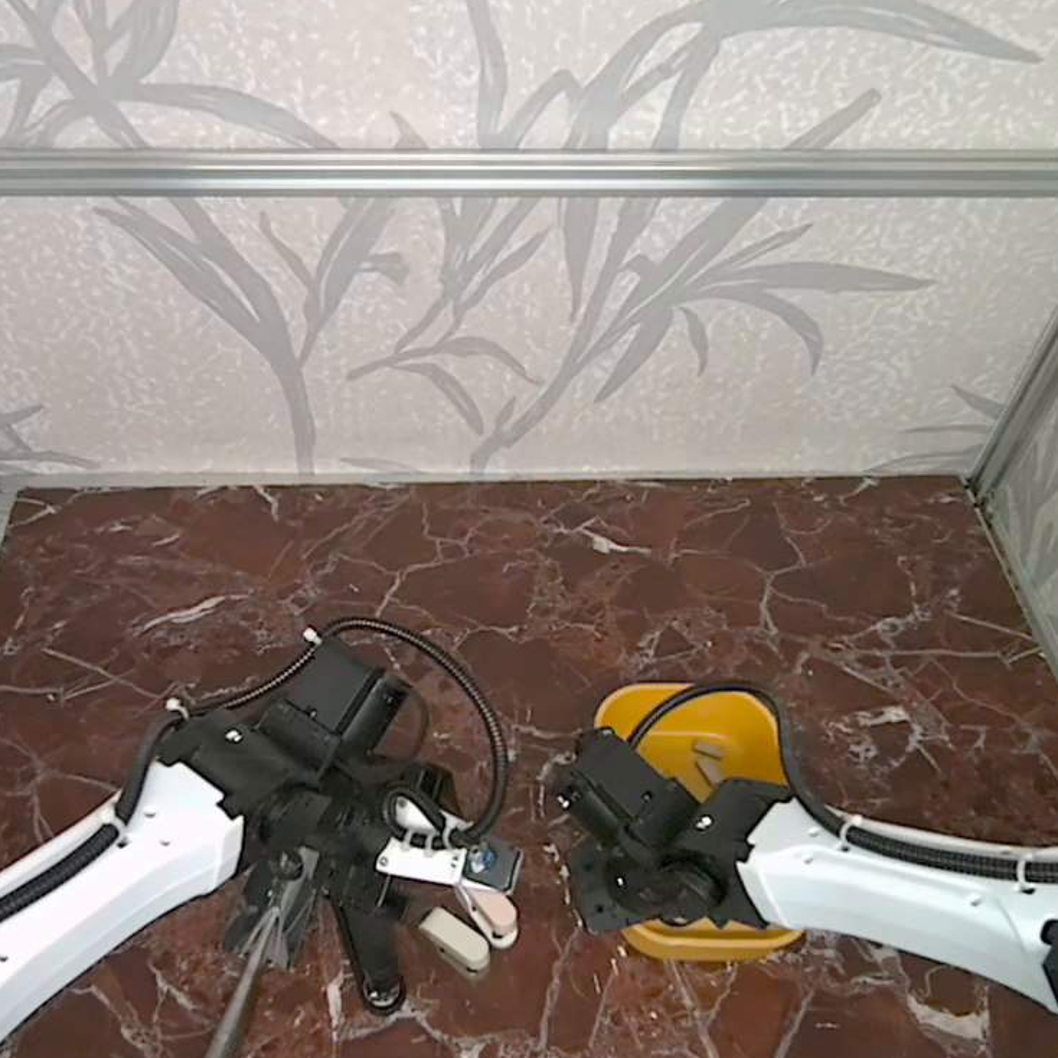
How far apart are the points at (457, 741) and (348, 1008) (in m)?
0.26
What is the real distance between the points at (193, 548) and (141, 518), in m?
0.08
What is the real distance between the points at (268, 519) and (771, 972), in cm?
69.3
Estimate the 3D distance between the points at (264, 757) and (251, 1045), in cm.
37.3
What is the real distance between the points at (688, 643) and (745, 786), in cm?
44.7
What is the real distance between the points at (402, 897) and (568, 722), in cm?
33.8
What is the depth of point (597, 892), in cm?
79.9
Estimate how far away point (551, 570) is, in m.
1.16
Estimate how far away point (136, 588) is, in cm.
114.1
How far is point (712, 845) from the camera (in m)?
0.63
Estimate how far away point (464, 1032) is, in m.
0.85
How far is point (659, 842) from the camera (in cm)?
68.9
